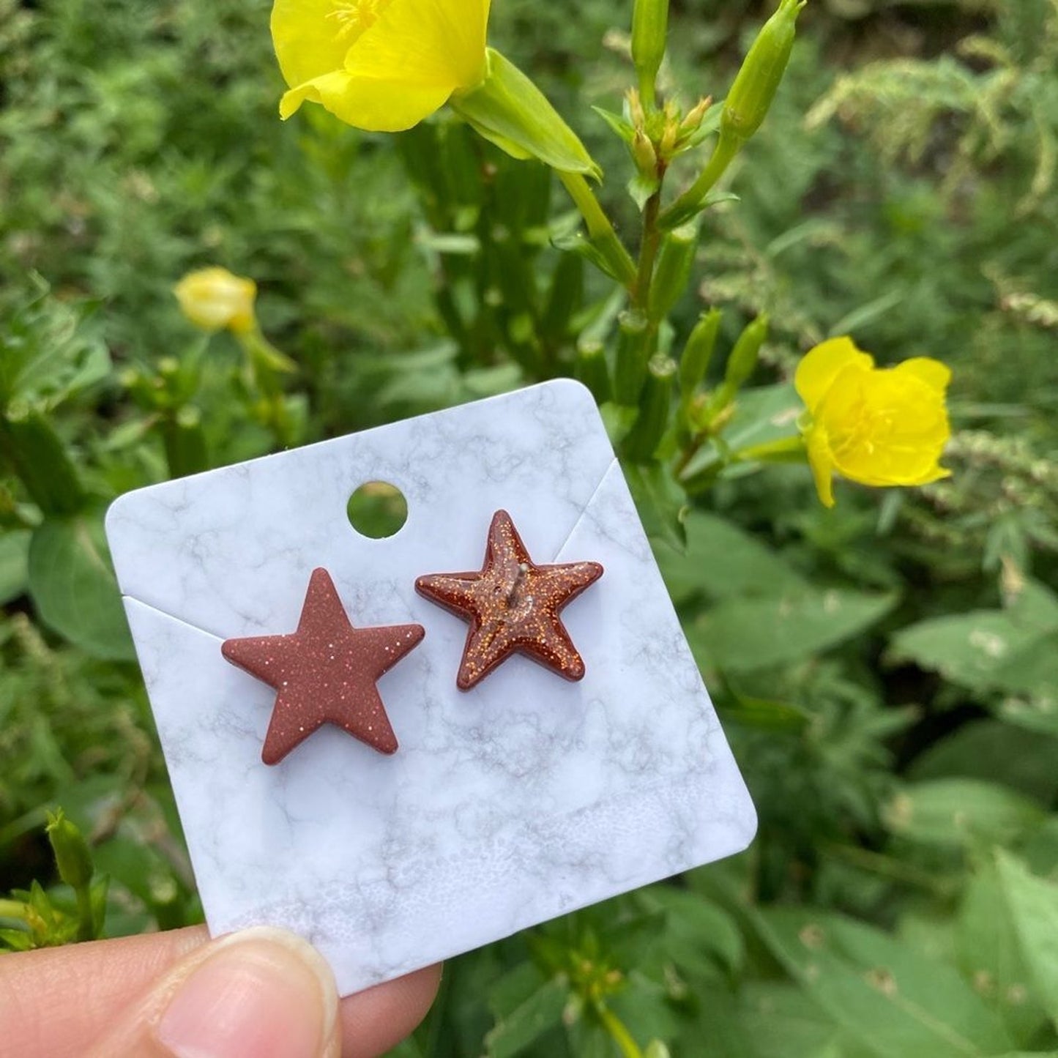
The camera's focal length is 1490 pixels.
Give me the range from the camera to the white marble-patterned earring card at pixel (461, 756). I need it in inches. 5.8 in
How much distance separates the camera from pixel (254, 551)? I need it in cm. 15.0 cm
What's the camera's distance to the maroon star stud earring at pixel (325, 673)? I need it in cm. 14.5 cm
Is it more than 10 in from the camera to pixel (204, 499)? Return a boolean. false
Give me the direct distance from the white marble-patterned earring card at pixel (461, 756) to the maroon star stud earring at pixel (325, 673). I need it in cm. 1.6 cm
